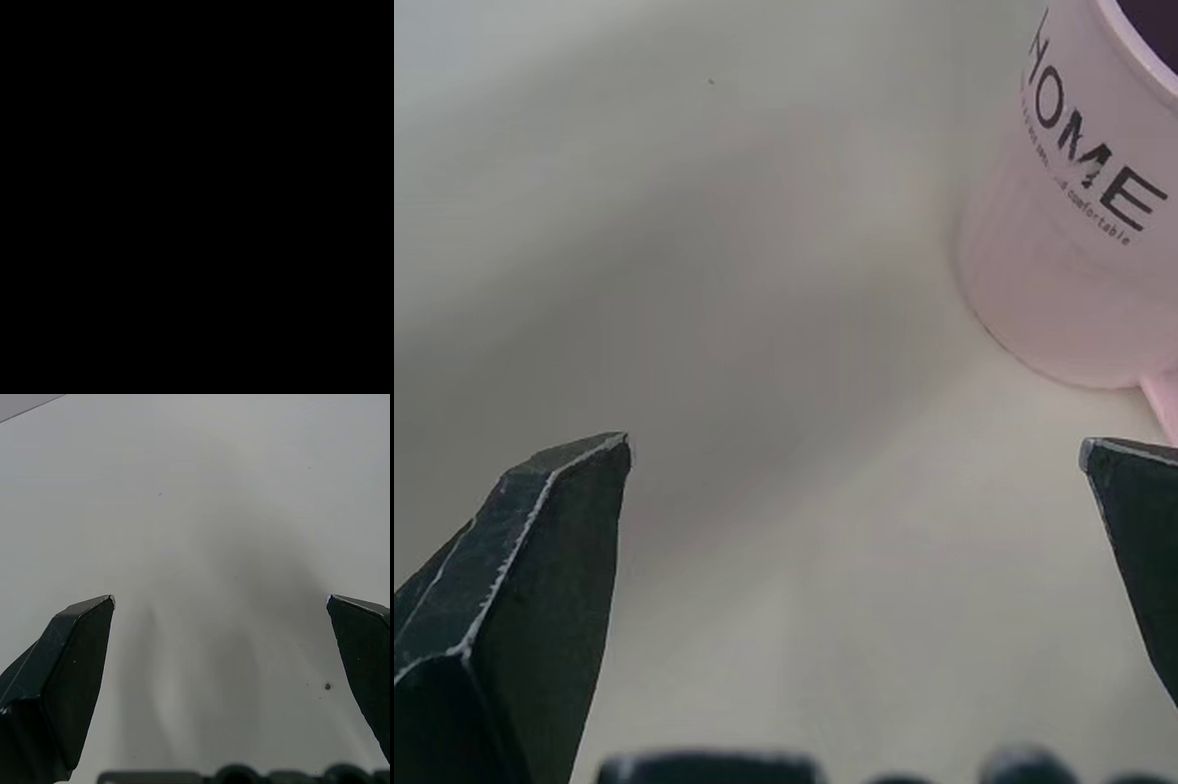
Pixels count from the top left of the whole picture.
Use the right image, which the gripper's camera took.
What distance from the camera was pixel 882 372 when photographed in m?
0.183

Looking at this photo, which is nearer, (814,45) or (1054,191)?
(1054,191)

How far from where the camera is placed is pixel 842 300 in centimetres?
18.9

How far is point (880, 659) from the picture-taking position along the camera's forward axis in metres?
0.158

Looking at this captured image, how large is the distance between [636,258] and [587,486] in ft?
0.388

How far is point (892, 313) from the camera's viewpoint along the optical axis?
7.41 inches

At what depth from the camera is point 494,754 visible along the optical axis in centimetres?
6.2

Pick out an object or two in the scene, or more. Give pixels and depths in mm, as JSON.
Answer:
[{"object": "mug", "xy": [1171, 184], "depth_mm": 114}]

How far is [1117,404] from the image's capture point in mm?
181

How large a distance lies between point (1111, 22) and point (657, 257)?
122mm

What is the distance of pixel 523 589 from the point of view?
0.066 metres

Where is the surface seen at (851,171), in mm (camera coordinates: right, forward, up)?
(19, 202, 64)

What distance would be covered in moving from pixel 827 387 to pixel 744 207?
0.057 m

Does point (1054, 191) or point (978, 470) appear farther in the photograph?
point (978, 470)

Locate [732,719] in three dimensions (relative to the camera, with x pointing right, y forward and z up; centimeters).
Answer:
(-1.1, 15.2, -7.1)

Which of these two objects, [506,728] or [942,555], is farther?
[942,555]

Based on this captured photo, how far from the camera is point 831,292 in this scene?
0.622 ft

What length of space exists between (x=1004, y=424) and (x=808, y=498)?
54mm
